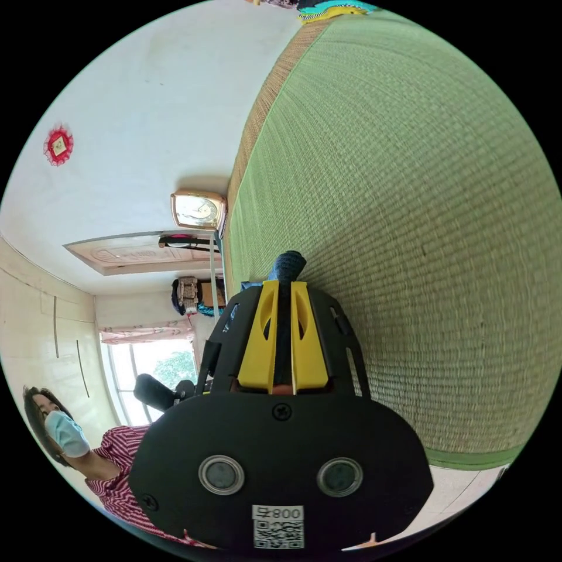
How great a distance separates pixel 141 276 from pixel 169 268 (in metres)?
0.62

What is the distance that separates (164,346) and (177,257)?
2.34 meters

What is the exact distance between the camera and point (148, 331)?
9.075 feet

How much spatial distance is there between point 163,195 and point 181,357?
11.689 ft

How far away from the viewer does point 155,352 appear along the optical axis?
116.90 inches

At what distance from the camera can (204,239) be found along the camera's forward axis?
1.56 meters

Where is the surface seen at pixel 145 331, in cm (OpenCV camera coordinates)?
(-298.3, 91.6, 273.6)

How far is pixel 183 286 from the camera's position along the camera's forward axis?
2528 mm

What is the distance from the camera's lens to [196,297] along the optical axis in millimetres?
2628

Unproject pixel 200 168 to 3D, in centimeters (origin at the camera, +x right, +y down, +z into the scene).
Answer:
(-54.1, -77.2, 81.8)

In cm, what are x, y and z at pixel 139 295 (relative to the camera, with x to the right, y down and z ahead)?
(-320.6, 14.3, 282.6)

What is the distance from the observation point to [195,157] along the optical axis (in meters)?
0.73

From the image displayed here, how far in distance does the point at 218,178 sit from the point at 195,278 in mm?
2138

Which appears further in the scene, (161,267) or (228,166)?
(161,267)

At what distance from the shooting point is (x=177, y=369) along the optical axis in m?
3.14

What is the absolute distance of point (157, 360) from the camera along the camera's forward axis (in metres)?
2.97

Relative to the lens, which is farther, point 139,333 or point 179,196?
point 139,333

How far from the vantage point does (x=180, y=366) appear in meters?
3.17

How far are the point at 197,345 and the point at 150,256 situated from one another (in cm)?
218.2

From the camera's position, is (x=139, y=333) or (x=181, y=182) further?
(x=139, y=333)

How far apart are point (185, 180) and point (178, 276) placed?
2095 millimetres
